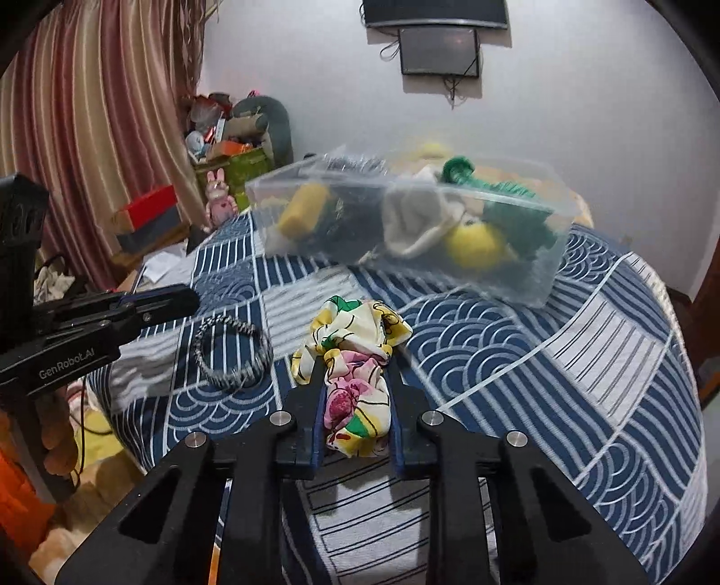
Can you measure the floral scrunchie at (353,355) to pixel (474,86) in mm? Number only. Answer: 1516
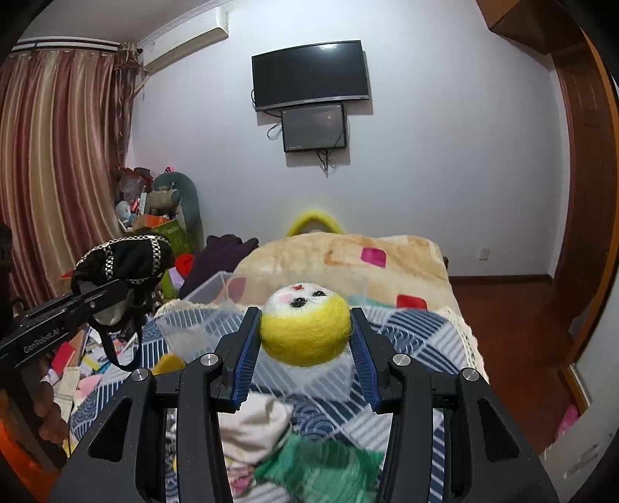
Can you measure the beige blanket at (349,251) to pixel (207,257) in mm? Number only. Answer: 515
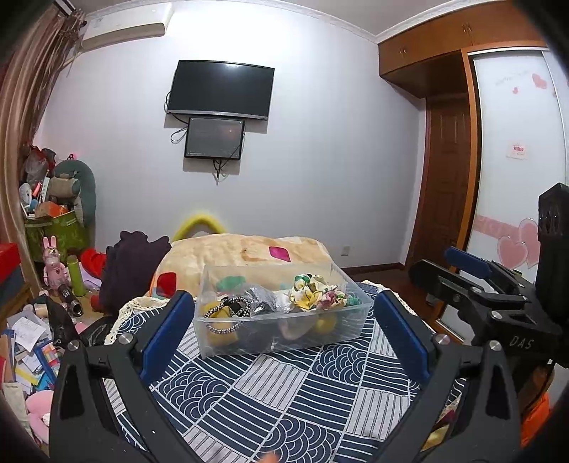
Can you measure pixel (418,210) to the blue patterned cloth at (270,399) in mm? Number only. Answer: 2440
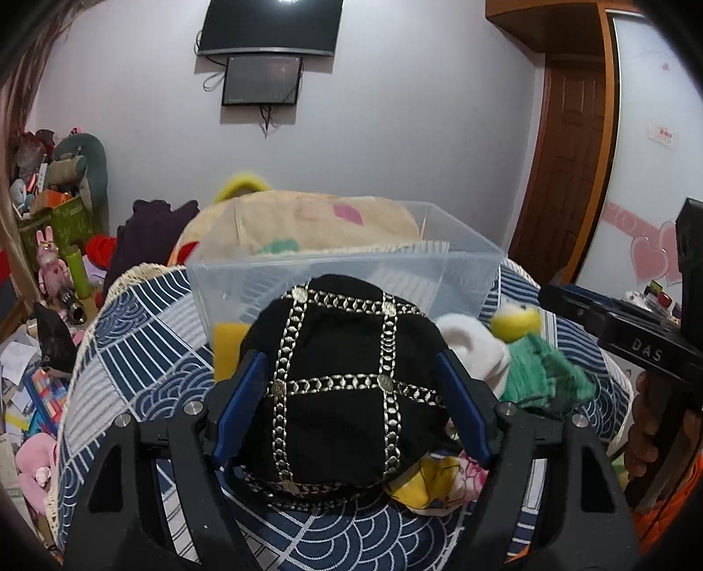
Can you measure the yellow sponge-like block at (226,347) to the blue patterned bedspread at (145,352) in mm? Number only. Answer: 116
